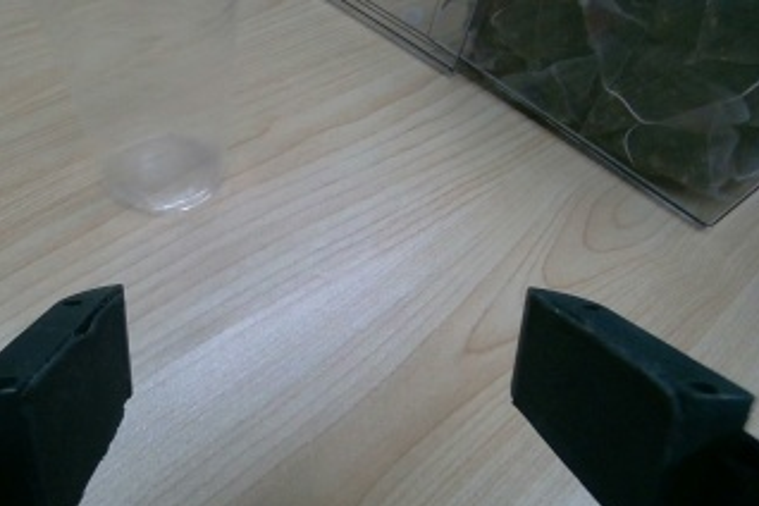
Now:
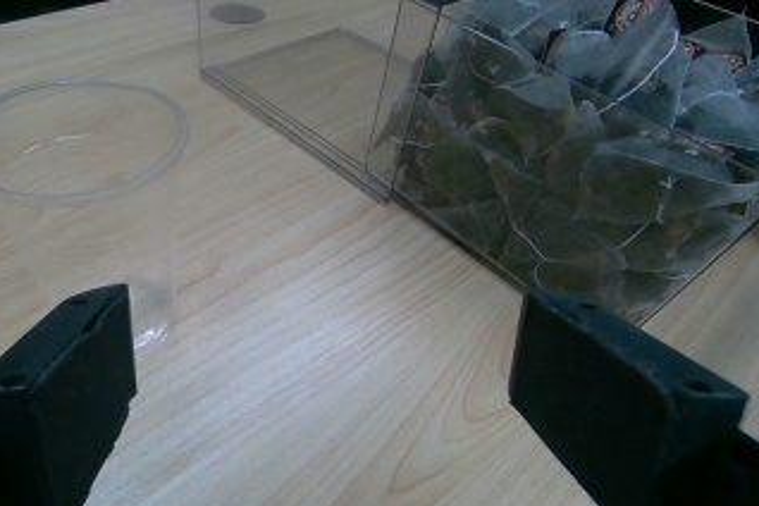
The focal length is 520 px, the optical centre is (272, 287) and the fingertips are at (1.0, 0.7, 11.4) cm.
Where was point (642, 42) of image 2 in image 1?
out of view
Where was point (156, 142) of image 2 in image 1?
out of view
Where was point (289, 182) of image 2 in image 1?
[344, 50]
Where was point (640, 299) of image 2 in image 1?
[753, 164]
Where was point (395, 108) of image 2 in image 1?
out of view
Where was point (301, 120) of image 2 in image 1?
out of view
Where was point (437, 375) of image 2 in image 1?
[514, 242]
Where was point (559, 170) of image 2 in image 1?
[676, 6]
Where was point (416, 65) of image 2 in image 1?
out of view
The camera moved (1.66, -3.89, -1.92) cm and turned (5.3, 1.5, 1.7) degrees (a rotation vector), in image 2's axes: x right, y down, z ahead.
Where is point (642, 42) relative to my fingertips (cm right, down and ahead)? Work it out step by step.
Same point in image 1: out of view, so can't triangulate
Depth: about 20.2 cm
Right of the camera: about 14.6 cm
Down from the camera: about -9.6 cm
From the fingertips = (right, down, depth) - fingertips = (14.6, -9.6, 20.2) - (1.0, 0.7, 11.4) = (13.6, -10.3, 8.8) cm
Is that point where the fingertips would close? no
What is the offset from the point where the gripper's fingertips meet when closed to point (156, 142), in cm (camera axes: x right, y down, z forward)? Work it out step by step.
Same point in image 1: out of view, so can't triangulate
Depth: about 19.3 cm
Right of the camera = (x - centre x) * depth / focal length = (156 - 272) * 19.3 / 520 = -4.3 cm
Down from the camera = (y - centre y) * depth / focal length = (142 - 287) * 19.3 / 520 = -5.4 cm
From the fingertips = (right, down, depth) - fingertips = (-4.3, -5.4, 19.3) - (1.0, 0.7, 11.4) = (-5.3, -6.1, 7.9) cm
Is that point where the fingertips would close? no
